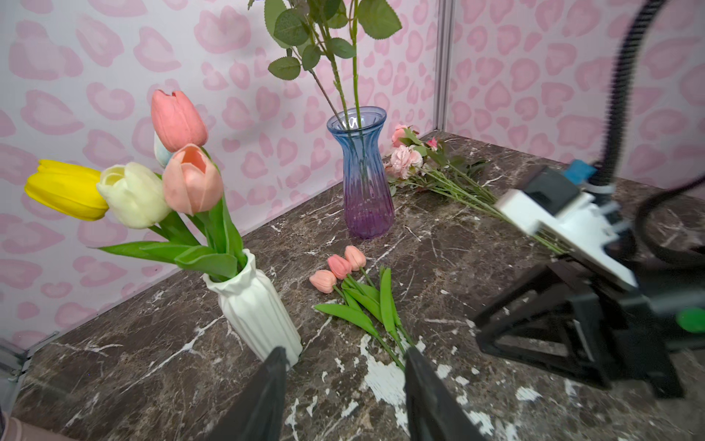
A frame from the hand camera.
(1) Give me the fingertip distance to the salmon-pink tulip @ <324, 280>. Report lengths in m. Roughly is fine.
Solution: 0.33 m
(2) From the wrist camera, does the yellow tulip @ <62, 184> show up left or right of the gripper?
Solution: left
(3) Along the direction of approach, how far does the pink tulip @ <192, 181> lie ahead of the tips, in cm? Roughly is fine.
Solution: 8 cm
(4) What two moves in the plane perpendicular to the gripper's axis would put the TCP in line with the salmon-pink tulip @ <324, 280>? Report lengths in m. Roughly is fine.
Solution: left: 0.03 m and down: 0.19 m
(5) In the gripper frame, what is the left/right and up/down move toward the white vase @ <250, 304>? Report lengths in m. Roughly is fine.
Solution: left: 0.10 m and down: 0.10 m
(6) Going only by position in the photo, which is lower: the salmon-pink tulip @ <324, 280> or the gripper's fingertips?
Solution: the gripper's fingertips
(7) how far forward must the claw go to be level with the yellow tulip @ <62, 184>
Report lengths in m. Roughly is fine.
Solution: 0.09 m
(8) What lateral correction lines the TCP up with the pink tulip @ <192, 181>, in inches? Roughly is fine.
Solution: left: 4 in
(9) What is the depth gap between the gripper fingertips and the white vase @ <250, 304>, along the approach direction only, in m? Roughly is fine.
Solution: 0.13 m
